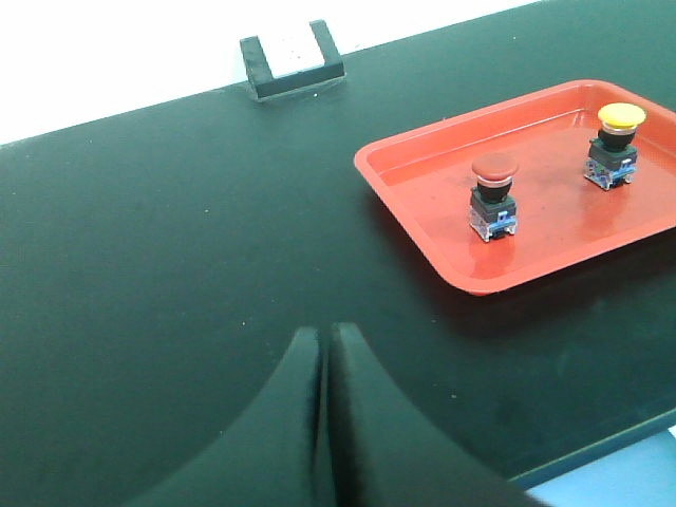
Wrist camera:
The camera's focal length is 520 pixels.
From the lens, the spot at (352, 39) is about 90.9 centimeters away.
The image puts the spot at (60, 319) at a depth of 49.3 centimeters.
The segment joining the spot at (399, 157) and the spot at (655, 324) has a length of 30.5 centimeters.
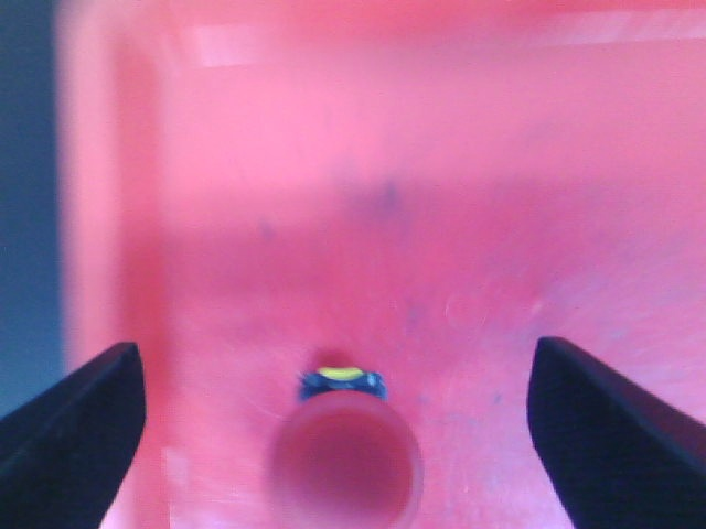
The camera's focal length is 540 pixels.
From the lens, the spot at (449, 28) is about 22.6 centimeters away.
The image puts the spot at (664, 194) at a depth of 22.9 centimeters.
The segment joining the spot at (645, 496) and the spot at (664, 194) has a length of 19.3 centimeters.
